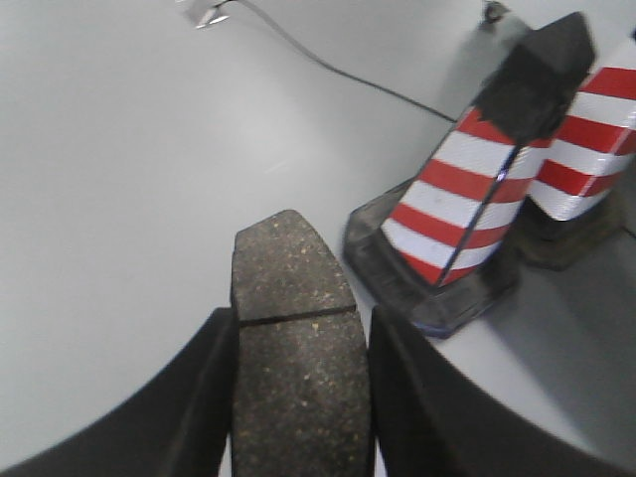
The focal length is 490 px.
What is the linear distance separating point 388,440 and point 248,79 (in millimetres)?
1509

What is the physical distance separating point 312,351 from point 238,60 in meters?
1.56

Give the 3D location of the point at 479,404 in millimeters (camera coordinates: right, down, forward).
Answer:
(22, 23, 61)

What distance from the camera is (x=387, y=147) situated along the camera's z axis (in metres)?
1.40

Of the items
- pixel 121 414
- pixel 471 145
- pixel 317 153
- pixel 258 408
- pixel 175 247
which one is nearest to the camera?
pixel 121 414

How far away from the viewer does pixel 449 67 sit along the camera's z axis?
1.63 m

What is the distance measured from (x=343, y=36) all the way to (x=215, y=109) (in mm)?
553

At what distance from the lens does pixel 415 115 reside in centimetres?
148.3

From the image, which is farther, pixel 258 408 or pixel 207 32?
pixel 207 32

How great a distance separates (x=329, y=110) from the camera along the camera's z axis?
57.98 inches

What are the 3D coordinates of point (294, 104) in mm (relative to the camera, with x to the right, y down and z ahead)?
(-30, -338, 1475)

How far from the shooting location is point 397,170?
1356 mm

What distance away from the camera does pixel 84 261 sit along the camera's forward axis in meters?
1.14

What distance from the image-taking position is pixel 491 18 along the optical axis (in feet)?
5.80

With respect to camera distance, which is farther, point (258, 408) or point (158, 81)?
point (158, 81)

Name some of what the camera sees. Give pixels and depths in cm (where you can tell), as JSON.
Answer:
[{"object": "floor", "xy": [120, 199], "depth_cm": 122.5}, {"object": "cones", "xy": [477, 179]}]

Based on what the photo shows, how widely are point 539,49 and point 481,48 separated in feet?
3.29

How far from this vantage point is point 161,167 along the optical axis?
1293mm
